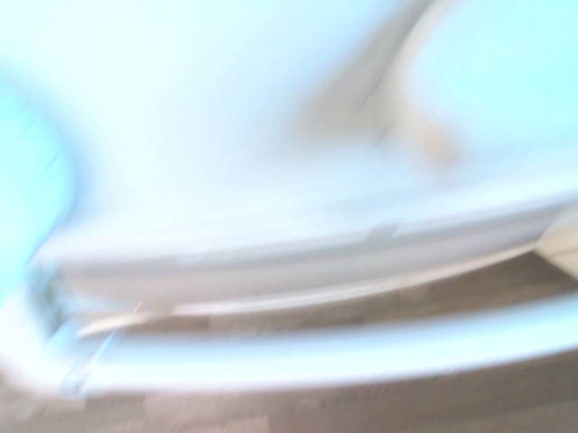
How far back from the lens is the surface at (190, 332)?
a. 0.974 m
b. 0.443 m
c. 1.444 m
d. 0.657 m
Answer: a.
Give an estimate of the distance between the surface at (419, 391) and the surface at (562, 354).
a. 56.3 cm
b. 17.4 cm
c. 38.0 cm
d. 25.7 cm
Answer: d.
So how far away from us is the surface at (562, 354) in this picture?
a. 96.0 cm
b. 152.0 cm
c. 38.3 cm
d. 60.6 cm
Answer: a.
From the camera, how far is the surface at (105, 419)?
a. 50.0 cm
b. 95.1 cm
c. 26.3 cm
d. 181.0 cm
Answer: b.
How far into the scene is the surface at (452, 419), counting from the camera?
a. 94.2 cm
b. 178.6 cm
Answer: a.
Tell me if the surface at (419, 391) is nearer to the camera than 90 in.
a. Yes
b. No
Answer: a.
